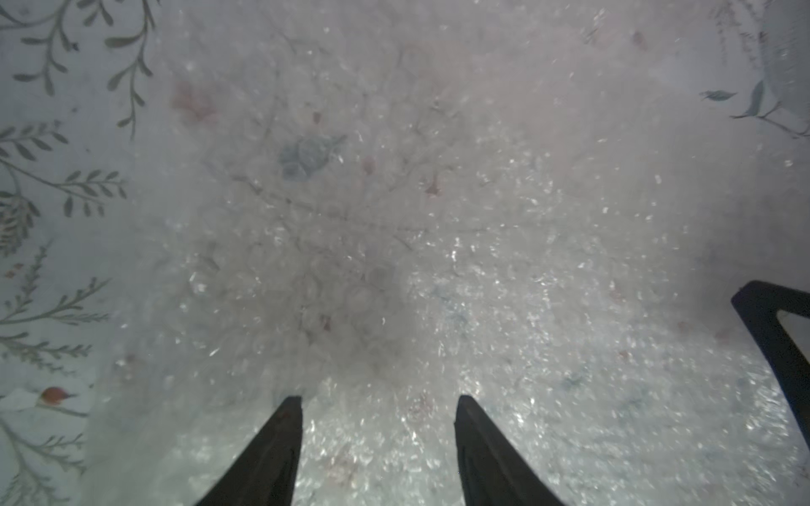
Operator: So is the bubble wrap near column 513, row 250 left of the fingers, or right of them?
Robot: Right
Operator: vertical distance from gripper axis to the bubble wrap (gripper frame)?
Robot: 2.2 centimetres up
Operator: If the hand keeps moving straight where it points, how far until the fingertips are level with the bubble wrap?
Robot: 6.8 centimetres
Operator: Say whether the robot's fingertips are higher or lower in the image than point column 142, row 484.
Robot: Higher
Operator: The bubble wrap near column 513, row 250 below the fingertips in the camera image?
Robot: No
